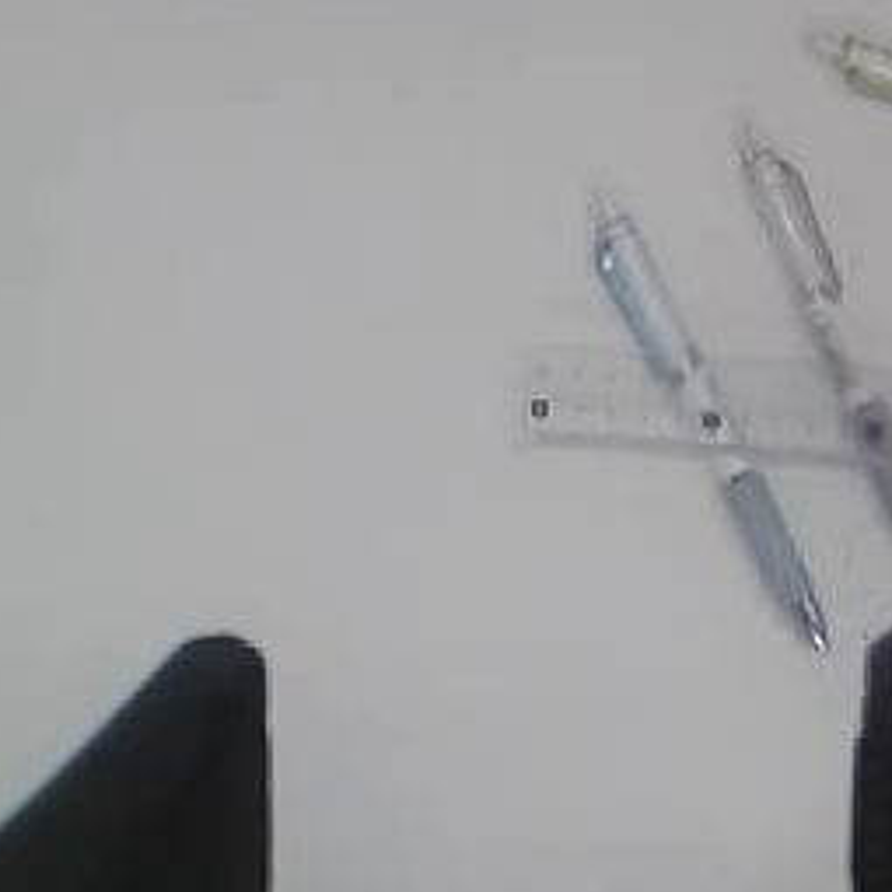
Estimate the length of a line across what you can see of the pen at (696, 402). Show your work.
Physical size ≈ 14.2 cm
Endpoints: (595, 207), (823, 649)
Size in pixels = √((823 - 595)² + (649 - 207)²) = 497 px
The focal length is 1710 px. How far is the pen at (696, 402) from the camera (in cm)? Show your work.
Distance from the camera = focal length × physical size / size in pixels = 1710 × 14.2 / 497 = 48.9 cm
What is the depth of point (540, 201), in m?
0.505
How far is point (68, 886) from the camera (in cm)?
8.5
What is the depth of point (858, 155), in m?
0.529
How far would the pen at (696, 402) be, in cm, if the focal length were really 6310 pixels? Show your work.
Distance from the camera = focal length × physical size / size in pixels = 6310 × 14.2 / 497 = 180.3 cm
